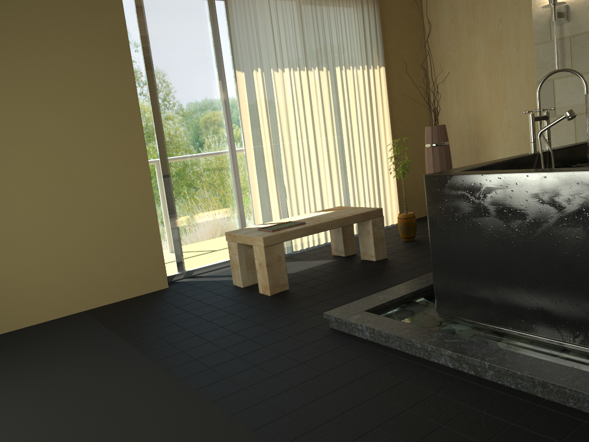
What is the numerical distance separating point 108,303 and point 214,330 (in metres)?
1.22

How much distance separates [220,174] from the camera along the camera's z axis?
14.7 ft

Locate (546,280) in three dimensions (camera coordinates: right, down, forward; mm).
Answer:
(1033, 241, 2145)

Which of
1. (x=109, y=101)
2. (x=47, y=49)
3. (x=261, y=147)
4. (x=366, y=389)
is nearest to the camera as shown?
(x=366, y=389)

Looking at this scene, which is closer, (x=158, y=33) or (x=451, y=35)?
(x=158, y=33)

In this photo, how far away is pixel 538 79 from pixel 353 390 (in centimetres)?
352

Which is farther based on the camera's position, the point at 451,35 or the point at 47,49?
the point at 451,35

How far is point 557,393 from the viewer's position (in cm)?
179

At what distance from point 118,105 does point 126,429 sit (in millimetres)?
2491

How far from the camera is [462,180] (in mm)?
2379

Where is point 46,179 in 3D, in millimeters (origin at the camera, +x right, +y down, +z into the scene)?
(-1666, -278, 3513)

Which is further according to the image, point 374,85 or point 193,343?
point 374,85

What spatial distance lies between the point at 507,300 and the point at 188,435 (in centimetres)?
145

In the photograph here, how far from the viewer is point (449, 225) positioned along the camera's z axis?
2.49 metres

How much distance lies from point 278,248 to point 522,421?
204 centimetres

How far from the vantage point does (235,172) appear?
454 centimetres

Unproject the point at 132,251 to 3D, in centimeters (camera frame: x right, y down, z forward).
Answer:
(-120, 22, 388)

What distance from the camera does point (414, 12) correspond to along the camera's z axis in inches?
218

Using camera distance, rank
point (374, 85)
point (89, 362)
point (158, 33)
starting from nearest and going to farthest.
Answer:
point (89, 362)
point (158, 33)
point (374, 85)

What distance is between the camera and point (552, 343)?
218 centimetres

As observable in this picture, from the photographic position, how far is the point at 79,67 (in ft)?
11.8

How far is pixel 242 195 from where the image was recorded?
459 cm

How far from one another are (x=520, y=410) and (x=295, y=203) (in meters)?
3.12
